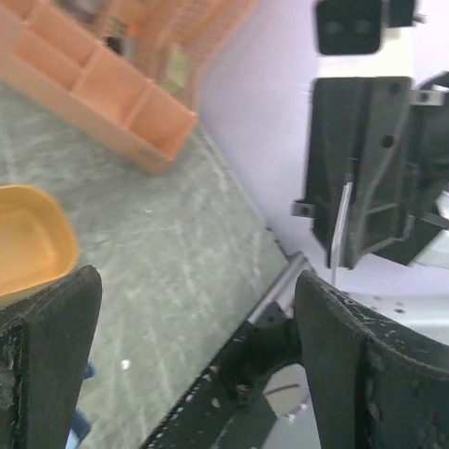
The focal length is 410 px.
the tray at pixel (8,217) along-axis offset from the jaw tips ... 7.2 in
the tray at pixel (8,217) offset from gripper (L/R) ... Left by 8.0 in
